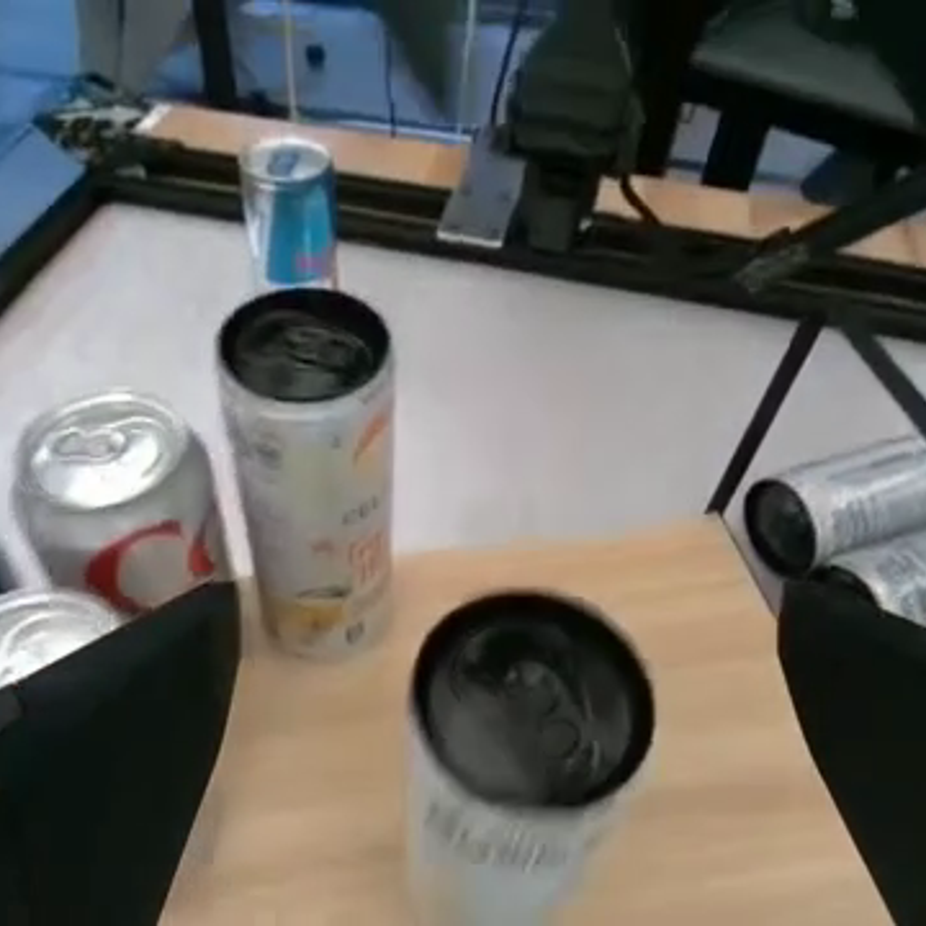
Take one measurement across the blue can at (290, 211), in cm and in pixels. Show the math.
True span ≈ 5.1 cm
Edges: (246, 213), (336, 209)
Span in pixels = √((336 - 246)² + (213 - 209)²) = 90 px
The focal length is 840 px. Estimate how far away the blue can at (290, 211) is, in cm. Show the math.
Distance from the camera = focal length · true span / span in pixels = 840 · 5.1 / 90 = 47.6 cm
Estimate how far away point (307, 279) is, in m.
0.500
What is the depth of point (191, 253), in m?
0.624
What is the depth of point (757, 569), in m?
0.454
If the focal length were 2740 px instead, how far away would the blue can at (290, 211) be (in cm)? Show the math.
Distance from the camera = focal length · true span / span in pixels = 2740 · 5.1 / 90 = 155.3 cm
